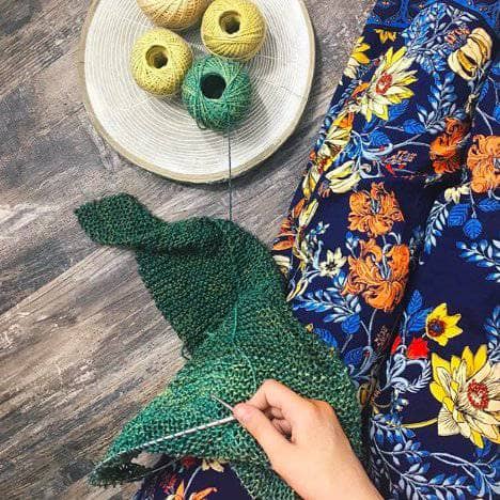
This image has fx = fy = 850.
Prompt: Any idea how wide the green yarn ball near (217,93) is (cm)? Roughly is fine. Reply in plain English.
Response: From the image, the width of the green yarn ball near (217,93) is estimated at 7 cm.

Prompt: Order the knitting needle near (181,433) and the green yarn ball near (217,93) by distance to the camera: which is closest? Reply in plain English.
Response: From the camera's viewpoint, the closer of the knitting needle near (181,433) and the green yarn ball near (217,93) is the knitting needle.

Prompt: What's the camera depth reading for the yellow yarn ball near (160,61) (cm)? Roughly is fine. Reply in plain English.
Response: The yellow yarn ball near (160,61) sits 86 cm from the camera.

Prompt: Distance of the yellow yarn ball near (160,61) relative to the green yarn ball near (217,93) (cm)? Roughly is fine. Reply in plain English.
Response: The distance from the green yarn ball near (217,93) to the yellow yarn ball near (160,61) is 7 cm.

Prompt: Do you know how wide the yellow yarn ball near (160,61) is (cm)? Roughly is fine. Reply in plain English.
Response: Measured across, the yellow yarn ball near (160,61) comes to 6 cm.

